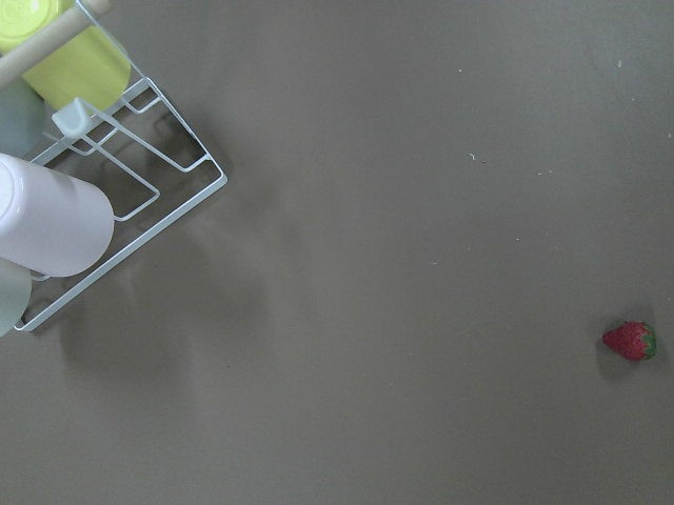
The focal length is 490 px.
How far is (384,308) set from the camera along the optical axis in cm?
42.1

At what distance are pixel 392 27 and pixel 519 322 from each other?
302 mm

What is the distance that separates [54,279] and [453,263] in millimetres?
360

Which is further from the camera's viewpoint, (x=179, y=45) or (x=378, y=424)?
(x=179, y=45)

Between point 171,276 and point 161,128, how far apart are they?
144mm

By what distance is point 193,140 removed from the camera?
46.4 cm

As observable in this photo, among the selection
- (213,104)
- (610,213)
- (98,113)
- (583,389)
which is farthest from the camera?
(213,104)

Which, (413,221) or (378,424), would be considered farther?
(413,221)

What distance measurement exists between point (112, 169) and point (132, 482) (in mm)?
279

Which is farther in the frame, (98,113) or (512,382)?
(512,382)

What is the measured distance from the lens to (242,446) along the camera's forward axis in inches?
15.99

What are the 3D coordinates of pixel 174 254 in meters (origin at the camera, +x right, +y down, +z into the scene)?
(-0.148, -0.001, 0.445)

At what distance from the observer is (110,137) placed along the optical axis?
0.470m

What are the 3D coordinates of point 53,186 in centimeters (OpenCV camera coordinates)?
(-18.2, -4.4, 31.4)

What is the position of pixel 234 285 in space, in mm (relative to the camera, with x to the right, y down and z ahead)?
(-91, 27, 435)

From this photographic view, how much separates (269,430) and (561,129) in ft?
1.211

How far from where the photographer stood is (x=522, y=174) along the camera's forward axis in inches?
17.21

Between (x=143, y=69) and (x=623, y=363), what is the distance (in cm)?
51.3

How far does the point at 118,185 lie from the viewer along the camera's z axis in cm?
46.0

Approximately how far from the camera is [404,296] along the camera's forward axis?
16.62 inches

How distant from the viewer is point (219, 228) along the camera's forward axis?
44.7 centimetres

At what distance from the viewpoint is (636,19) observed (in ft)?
1.510

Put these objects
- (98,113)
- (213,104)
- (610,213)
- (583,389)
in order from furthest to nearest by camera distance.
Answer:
(213,104) > (610,213) > (583,389) > (98,113)
